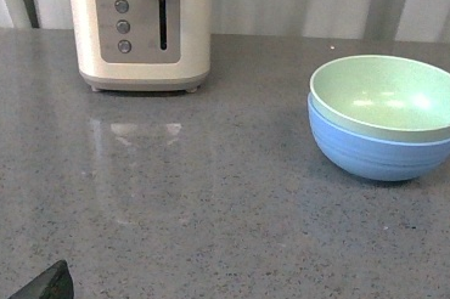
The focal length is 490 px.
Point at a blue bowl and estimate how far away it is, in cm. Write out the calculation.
Pixel: (375, 158)
Opposite edges: (312, 132), (448, 156)
Size in pixels = sqrt((448 - 312)^2 + (156 - 132)^2) = 138 px
Physical size ≈ 11.2 cm
Distance = focal length * physical size / size in pixels = 490 * 11.2 / 138 = 39.8 cm
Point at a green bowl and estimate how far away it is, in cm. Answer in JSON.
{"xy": [377, 96], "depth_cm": 48.1}
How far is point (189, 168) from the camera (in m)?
0.43
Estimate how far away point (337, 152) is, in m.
0.41
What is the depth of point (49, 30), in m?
0.76
